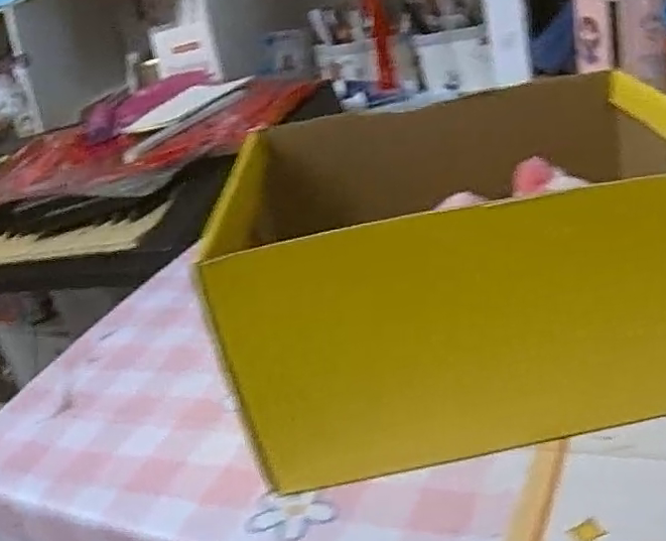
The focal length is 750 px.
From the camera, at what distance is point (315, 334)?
292mm

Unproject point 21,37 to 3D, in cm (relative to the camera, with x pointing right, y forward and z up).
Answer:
(-51.9, 112.6, 39.5)

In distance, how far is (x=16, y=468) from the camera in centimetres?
40.3

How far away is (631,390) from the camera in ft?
0.995

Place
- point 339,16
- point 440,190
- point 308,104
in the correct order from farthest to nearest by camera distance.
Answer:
1. point 339,16
2. point 308,104
3. point 440,190

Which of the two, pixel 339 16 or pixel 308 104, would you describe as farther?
pixel 339 16

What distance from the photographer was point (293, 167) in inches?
18.78

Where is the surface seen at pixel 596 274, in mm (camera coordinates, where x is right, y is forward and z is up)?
(102, 280, 0)

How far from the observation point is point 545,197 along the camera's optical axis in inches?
10.51

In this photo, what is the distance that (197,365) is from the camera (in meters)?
0.457

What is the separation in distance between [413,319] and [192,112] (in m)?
0.611

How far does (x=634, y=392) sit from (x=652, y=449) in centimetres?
2.6

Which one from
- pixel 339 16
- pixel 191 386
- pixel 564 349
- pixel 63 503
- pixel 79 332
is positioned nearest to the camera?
pixel 564 349

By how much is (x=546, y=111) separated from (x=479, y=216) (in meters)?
0.222

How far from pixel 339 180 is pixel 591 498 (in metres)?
0.269

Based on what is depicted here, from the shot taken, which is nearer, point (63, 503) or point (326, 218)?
point (63, 503)

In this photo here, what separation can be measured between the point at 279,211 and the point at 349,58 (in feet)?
1.921

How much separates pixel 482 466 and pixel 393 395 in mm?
52

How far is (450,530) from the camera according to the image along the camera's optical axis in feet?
0.922

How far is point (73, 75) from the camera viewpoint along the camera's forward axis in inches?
48.24

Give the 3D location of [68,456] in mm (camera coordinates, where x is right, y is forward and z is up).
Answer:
(-153, 400, -97)

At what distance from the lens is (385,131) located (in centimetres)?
46.8

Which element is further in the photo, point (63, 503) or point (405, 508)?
point (63, 503)
